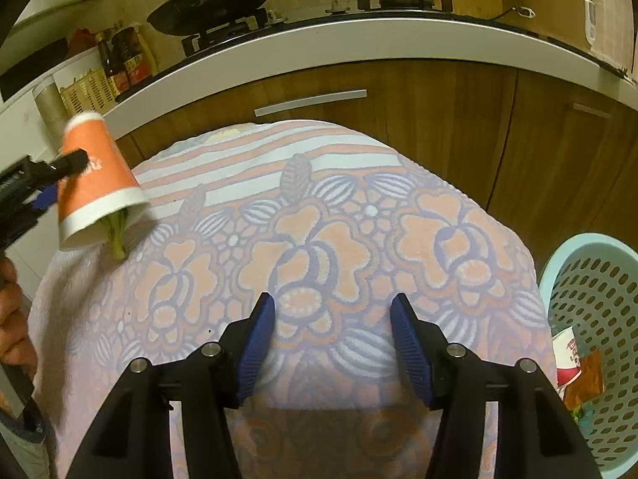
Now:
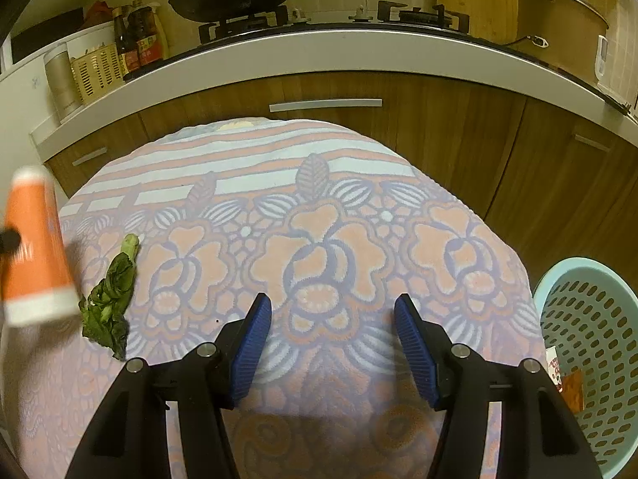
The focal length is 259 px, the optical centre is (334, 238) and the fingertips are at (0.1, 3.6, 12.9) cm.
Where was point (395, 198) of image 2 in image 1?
[380, 191]
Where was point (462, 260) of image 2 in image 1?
[454, 250]
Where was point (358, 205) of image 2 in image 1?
[341, 203]
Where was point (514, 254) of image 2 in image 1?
[514, 236]
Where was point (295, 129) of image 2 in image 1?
[279, 131]
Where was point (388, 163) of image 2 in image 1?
[372, 155]
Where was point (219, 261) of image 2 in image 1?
[210, 272]
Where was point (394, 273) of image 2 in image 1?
[379, 270]
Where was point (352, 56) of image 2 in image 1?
[329, 50]
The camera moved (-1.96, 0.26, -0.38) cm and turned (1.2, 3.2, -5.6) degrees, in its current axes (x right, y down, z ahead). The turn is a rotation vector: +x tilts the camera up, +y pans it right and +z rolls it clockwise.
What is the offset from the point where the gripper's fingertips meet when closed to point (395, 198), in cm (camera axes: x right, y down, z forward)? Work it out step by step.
Same point in image 1: (380, 191)
Lens distortion: small
With the camera's turn undone = (380, 191) rotated by (-1.2, -3.2, 5.6) degrees = (369, 201)
Disparity in x = 369 − 395 = -26 px
Pixels from centre = 369 − 334 = 35 px
Depth = (focal length × move right − pixels from centre × move ahead) ÷ disparity = (259 × (-1.96) − 35 × (-0.38)) ÷ (-26) = (-507.64 − (-13.3)) ÷ (-26) = -494.34 ÷ (-26) = 19.0 cm
Right of the camera = (x − centre x) × depth ÷ focal length = (395 − 334) × 19.0 ÷ 259 = 4.5 cm
Down from the camera = (y − centre y) × depth ÷ focal length = (198 − 238) × 19.0 ÷ 259 = -2.9 cm
Offset = (right, down, depth) − fingertips = (4.5, -2.9, 19.0) − (0.1, 3.6, 12.9) = (4.4, -6.5, 6.1) cm
Between the fingers? no
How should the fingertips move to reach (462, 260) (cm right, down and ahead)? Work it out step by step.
Same point in image 1: (454, 250)
Lens distortion: too large to triangulate
Depth by eye ≈ 15.0 cm
Right of the camera ≈ 8.2 cm
Down from the camera ≈ 1.4 cm
Offset = (right, down, depth) − fingertips = (8.2, 1.4, 15.0) − (0.1, 3.6, 12.9) = (8.1, -2.2, 2.1) cm
Between the fingers? no
